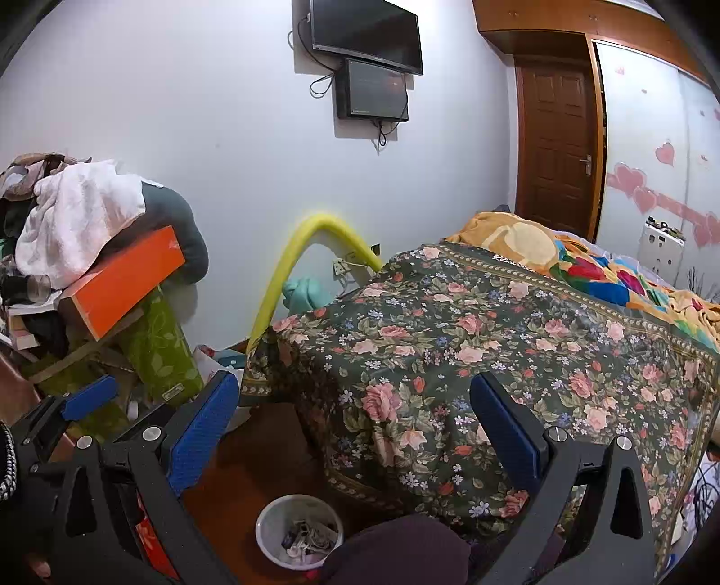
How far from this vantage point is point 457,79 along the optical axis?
141.5 cm

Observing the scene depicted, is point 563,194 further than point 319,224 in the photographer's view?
Yes

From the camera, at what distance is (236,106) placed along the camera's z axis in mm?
770

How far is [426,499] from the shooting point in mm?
298

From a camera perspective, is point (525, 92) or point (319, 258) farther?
point (525, 92)

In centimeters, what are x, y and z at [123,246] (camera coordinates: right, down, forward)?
(-49.4, -11.2, 44.8)

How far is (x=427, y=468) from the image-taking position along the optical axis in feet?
1.052

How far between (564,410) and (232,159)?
1.157m

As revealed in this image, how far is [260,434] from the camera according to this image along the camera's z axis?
0.839m

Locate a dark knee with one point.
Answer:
[401,549]

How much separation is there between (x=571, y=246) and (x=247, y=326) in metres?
1.440

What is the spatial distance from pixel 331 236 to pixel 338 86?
2.322 ft

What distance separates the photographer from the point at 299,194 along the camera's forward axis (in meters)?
1.088

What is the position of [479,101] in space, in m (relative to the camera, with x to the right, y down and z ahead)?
(1.036, -1.584, 1.655)

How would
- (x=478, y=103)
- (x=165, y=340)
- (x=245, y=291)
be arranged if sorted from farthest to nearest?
(x=478, y=103) → (x=245, y=291) → (x=165, y=340)

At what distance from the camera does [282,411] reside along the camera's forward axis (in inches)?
36.63

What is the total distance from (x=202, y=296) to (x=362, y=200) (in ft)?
2.828

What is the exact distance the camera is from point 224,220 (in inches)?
36.46
